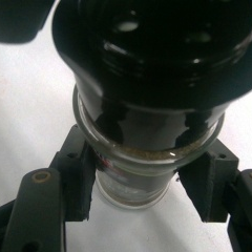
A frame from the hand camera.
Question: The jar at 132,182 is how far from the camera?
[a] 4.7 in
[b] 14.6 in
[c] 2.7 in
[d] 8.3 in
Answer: [c]

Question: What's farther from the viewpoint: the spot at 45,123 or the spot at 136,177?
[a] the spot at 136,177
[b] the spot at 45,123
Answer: [b]

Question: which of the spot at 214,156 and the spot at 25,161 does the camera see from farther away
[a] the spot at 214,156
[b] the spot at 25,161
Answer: [b]

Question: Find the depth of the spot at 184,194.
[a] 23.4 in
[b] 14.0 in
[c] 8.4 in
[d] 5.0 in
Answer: [d]

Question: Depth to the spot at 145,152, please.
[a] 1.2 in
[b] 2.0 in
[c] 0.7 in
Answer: [b]

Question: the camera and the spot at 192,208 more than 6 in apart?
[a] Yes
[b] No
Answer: [b]

